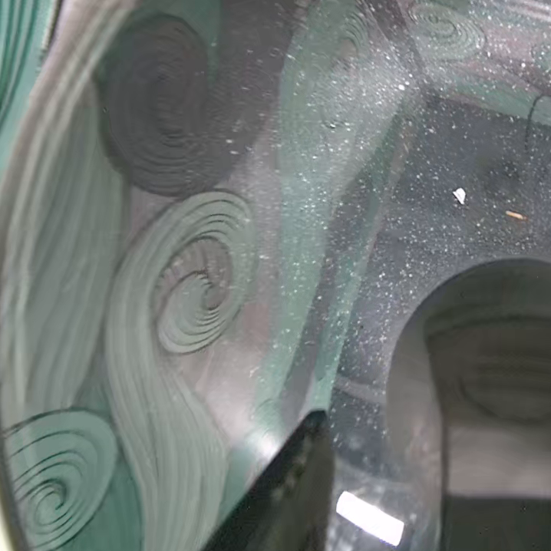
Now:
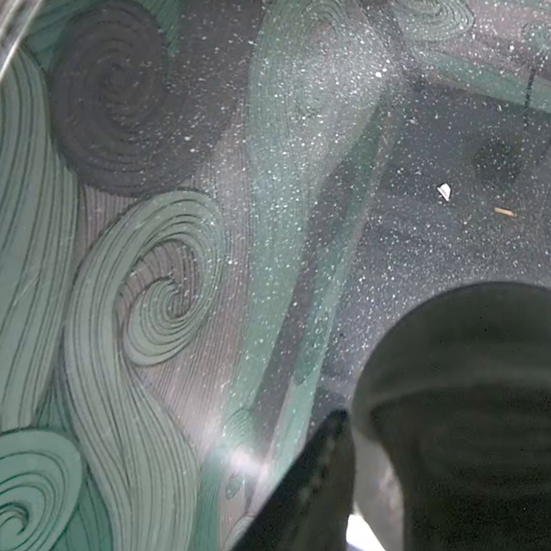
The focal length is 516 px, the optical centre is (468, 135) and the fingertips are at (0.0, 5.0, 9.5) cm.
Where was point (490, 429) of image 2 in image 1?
[512, 358]
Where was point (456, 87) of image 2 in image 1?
[471, 100]
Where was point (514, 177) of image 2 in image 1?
[524, 183]
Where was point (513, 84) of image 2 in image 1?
[523, 99]
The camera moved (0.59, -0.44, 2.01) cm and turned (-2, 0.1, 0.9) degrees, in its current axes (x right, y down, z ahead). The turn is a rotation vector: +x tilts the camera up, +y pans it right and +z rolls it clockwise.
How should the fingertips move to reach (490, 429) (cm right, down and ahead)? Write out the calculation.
Match in image 1: (512, 358)
Lens distortion: small
Corrected for the turn = (512, 358) rotated by (2, -0.1, -0.9) degrees = (514, 336)
Parallax in y = 336 - 429 = -93 px
Pixels from centre = 336 - 135 = 201 px
Depth = (focal length × move down - pixels from centre × move ahead) / parallax = (516 × (-0.44) - 201 × 2.01) / (-93) = (-227.04 - 404.01) / (-93) = -631.05 / (-93) = 6.8 cm
Right of the camera ≈ 0.3 cm
Down from the camera ≈ 3.6 cm
From the fingertips = (right, down, depth) - fingertips = (0.3, 3.6, 6.8) - (0.0, 5.0, 9.5) = (0.3, -1.4, -2.7) cm
Is that point where the fingertips would close? no
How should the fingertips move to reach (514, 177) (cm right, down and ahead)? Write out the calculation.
Match in image 1: (524, 183)
Lens distortion: small
Corrected for the turn = (524, 183) rotated by (2, -0.1, -0.9) degrees = (524, 164)
Parallax in y = 164 - 177 = -13 px
Pixels from centre = 164 - 135 = 29 px
Depth = (focal length × move down - pixels from centre × move ahead) / parallax = (516 × (-0.44) - 29 × 2.01) / (-13) = (-227.04 - 58.29) / (-13) = -285.33 / (-13) = 21.9 cm
Right of the camera = (x - centre x) × depth / focal length = (514 - 468) × 21.9 / 516 = 2.0 cm
Down from the camera = (y - centre y) × depth / focal length = (177 - 135) × 21.9 / 516 = 1.8 cm
From the fingertips = (right, down, depth) - fingertips = (2.0, 1.8, 21.9) - (0.0, 5.0, 9.5) = (2.0, -3.2, 12.4) cm
Is that point where the fingertips would close? no
